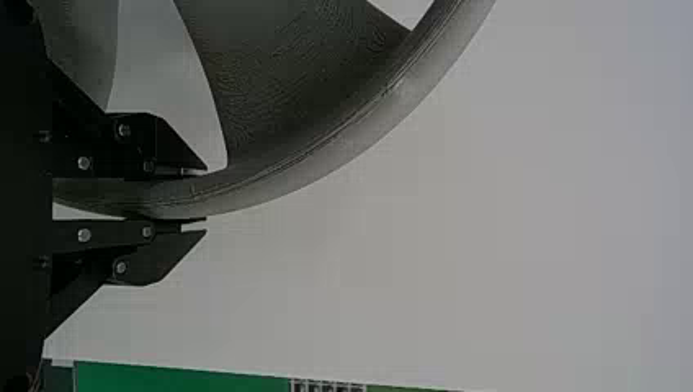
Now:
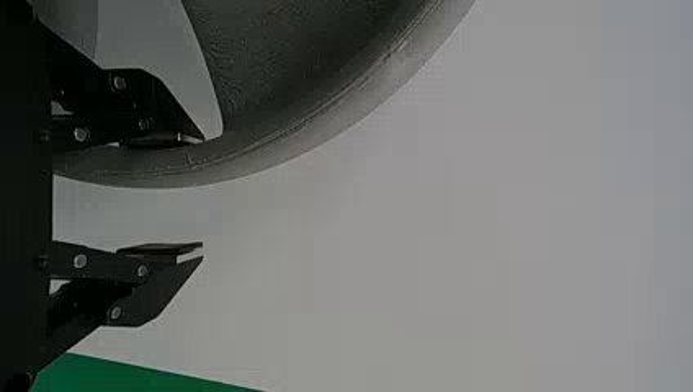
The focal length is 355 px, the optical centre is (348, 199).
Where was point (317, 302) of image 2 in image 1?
[352, 323]
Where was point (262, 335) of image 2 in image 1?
[306, 357]
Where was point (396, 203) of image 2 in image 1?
[409, 233]
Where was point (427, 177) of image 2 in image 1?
[432, 211]
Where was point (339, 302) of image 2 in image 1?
[370, 321]
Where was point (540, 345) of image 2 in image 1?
[538, 340]
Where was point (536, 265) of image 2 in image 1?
[526, 273]
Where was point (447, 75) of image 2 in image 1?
[439, 133]
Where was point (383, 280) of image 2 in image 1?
[405, 297]
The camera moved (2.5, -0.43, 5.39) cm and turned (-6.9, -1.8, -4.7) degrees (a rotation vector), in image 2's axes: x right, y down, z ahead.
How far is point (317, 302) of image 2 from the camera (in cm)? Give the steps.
Same point in image 1: (352, 323)
Lens distortion: small
Without the rotation = (352, 323) rotated by (6.9, 1.8, 4.7) degrees = (355, 277)
Shift in x = 355 - 317 = 38 px
Pixels from centre = 355 - 348 = 7 px
Depth = (focal length · move right - pixels from centre · move ahead) / shift = (355 · 2.5 - 7 · 5.39) / 38 = (887.5 - 37.73) / 38 = 849.77 / 38 = 22.4 cm
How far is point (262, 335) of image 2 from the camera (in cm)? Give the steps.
Same point in image 1: (306, 357)
Lens distortion: small
Without the rotation = (306, 357) rotated by (6.9, 1.8, 4.7) degrees = (308, 304)
Shift in x = 308 - 262 = 46 px
Pixels from centre = 308 - 348 = -40 px
Depth = (focal length · move right - pixels from centre · move ahead) / shift = (355 · 2.5 - (-40) · 5.39) / 46 = (887.5 - (-215.6)) / 46 = 1103.1 / 46 = 24.0 cm
